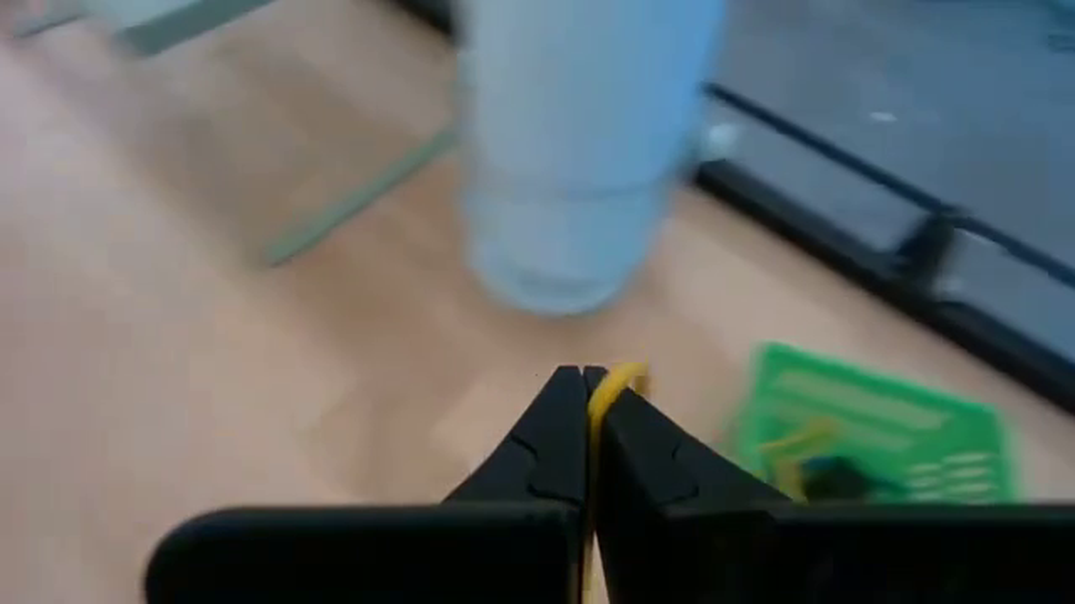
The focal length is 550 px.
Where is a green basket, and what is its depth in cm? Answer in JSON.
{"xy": [924, 438], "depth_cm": 26.6}
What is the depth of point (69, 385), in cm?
28.0
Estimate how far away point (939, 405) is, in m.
0.250
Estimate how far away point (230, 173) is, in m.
0.360
